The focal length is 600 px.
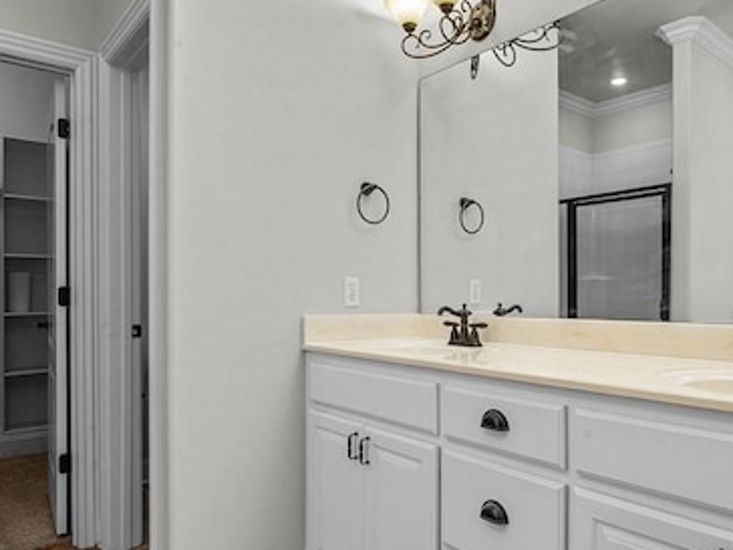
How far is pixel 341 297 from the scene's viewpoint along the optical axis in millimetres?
2225

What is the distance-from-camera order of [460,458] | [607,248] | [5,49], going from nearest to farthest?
[460,458] < [607,248] < [5,49]

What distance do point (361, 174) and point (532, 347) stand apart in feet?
3.00

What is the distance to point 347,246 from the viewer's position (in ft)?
7.36

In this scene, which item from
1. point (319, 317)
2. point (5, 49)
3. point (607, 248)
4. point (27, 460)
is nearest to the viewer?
point (607, 248)

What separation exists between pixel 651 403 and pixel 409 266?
4.78ft

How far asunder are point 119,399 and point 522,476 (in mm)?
1861

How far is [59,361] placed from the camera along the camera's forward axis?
273 centimetres

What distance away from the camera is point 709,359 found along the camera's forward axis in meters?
1.50

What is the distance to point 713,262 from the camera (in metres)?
1.53

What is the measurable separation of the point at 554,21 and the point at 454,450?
1.48 m

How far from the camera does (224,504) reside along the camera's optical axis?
1.96 m

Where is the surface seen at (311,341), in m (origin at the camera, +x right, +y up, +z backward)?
(-0.18, -0.23, -2.11)

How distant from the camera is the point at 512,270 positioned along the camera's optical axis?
214 cm

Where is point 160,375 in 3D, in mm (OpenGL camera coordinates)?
(-627, -317, -1951)

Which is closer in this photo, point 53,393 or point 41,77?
point 53,393

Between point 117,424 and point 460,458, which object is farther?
point 117,424

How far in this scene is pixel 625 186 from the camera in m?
1.77

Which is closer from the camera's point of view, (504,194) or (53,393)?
(504,194)

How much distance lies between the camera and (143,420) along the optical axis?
2826 millimetres

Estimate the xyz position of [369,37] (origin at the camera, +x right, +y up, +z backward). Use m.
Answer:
(0.03, 0.91, -2.35)

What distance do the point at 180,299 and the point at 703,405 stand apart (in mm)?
1471

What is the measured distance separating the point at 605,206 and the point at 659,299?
0.36 m
